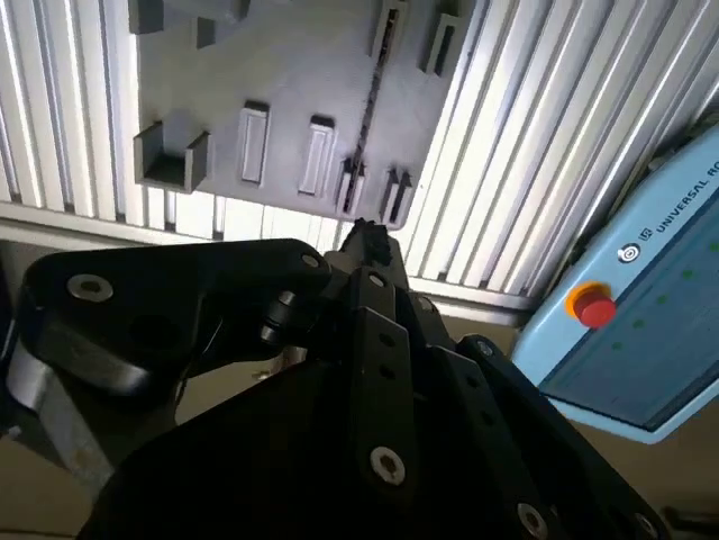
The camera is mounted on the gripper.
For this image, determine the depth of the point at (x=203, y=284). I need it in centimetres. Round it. roughly 9 cm
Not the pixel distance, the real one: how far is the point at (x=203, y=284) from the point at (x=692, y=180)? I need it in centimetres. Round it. roughly 36 cm
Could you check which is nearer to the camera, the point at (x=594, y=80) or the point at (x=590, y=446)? the point at (x=590, y=446)
